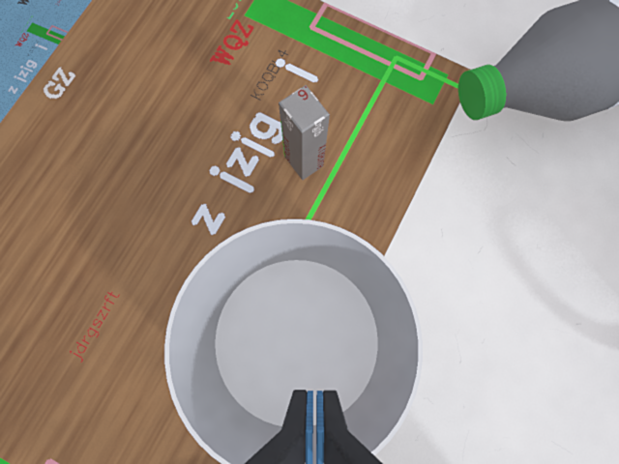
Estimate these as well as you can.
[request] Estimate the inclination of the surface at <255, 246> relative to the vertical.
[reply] 4 degrees
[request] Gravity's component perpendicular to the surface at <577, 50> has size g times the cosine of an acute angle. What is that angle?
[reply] 30 degrees
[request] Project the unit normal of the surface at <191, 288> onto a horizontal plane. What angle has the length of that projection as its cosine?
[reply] 2 degrees
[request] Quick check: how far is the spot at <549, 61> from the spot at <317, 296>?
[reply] 7 inches
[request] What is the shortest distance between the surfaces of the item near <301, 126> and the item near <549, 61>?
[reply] 4 inches
